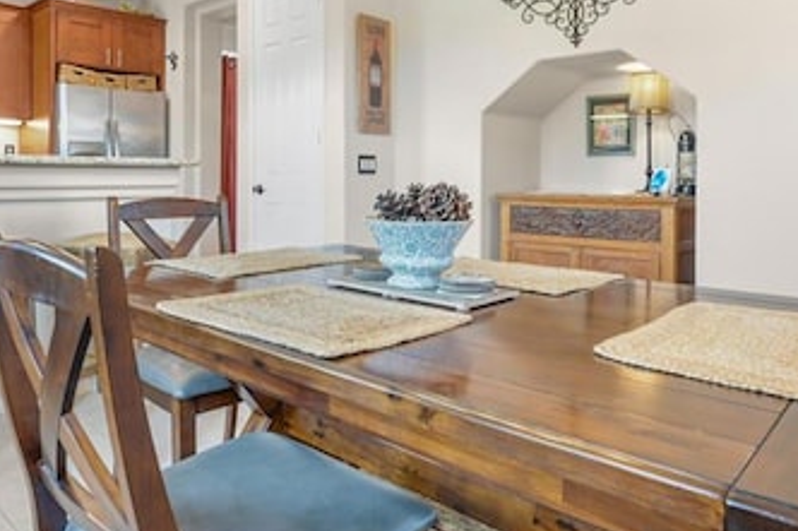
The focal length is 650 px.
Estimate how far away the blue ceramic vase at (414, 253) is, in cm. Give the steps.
Edge pixels: (370, 226), (470, 226)
True size: about 19.8 cm
Size in the image = 470 - 370 = 100 px
Depth = focal length * true size / size in the image = 650 * 19.8 / 100 = 128.7 cm
